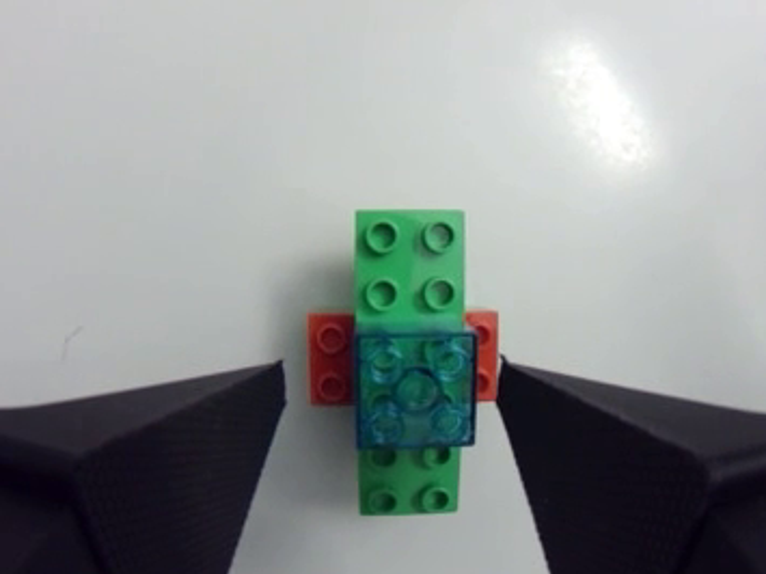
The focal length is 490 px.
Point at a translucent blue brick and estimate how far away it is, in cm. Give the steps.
Position in the image: (417, 367)
Edges: (354, 390), (473, 390)
Size in the image = 473 − 354 = 119 px
True size ≈ 2.8 cm
Distance = focal length × true size ÷ size in the image = 490 × 2.8 ÷ 119 = 11.5 cm
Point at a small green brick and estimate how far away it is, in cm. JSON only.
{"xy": [406, 477], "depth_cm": 13.5}
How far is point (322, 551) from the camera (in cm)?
18.1
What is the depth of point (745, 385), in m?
0.194
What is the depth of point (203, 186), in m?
0.186
